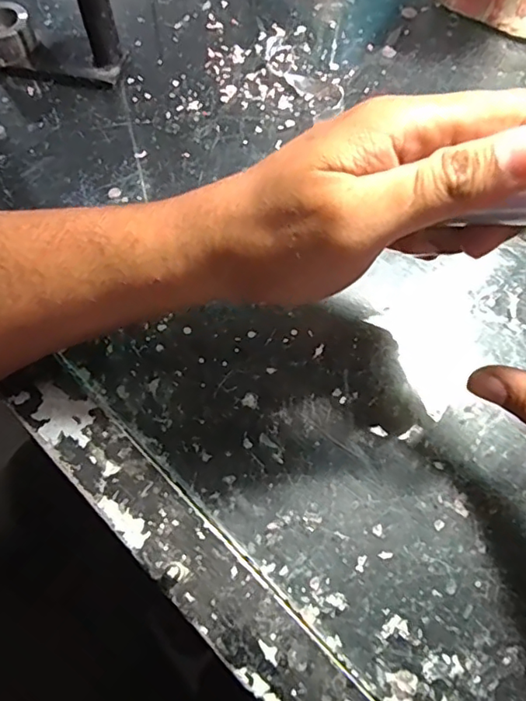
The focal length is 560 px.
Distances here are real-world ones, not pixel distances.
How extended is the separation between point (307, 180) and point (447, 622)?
0.603 feet

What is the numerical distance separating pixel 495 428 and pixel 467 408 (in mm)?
15

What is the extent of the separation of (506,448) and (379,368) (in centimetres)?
6.8

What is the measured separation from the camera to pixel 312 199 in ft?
0.579

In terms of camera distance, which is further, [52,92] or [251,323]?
[52,92]

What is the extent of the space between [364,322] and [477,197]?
121 millimetres

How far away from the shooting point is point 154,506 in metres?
0.249

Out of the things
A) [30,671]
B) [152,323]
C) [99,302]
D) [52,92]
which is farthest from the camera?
[30,671]

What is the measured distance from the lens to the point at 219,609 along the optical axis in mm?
232

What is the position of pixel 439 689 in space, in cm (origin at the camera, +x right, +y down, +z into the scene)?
(6.8, 13.1, 22.1)

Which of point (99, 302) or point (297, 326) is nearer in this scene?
point (99, 302)

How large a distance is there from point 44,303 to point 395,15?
1.119 feet

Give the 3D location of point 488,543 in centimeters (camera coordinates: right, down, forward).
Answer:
(9.7, 8.3, 24.4)

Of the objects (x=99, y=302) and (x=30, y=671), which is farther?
(x=30, y=671)

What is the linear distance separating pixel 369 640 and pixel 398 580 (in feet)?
0.086

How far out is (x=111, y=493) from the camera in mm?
251

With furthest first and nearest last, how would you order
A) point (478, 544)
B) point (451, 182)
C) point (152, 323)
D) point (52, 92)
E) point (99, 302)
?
point (52, 92)
point (152, 323)
point (478, 544)
point (99, 302)
point (451, 182)

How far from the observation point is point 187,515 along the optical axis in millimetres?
248

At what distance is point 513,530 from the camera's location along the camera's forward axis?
0.809ft

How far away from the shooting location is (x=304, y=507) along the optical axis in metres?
0.249

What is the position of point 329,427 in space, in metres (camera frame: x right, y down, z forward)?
(0.031, 0.036, 0.264)

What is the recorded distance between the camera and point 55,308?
22.0 centimetres

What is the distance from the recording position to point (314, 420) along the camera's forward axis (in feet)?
0.871
